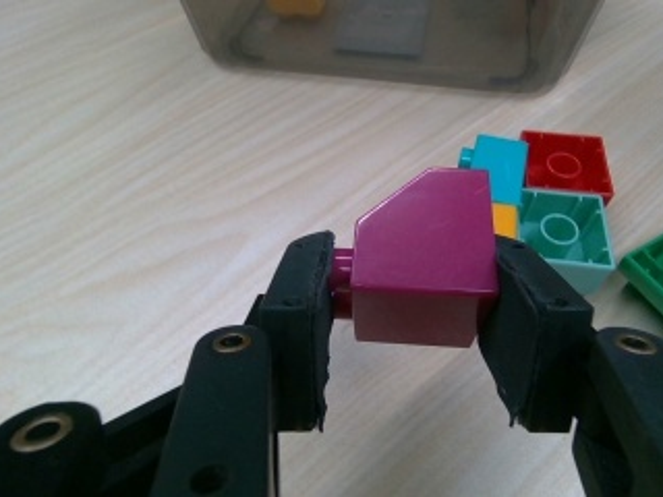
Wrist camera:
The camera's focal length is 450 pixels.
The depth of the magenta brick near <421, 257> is 9 centimeters.
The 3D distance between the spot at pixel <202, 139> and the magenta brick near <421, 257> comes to 17 centimeters.
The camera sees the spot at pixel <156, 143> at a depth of 22 centimeters.
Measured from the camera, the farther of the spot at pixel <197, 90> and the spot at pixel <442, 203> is the spot at pixel <197, 90>.
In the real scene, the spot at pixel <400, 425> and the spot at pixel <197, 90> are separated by 20 centimeters, point to point.
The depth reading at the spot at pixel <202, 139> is 22 centimeters.
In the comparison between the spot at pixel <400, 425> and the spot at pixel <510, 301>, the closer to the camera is the spot at pixel <510, 301>.
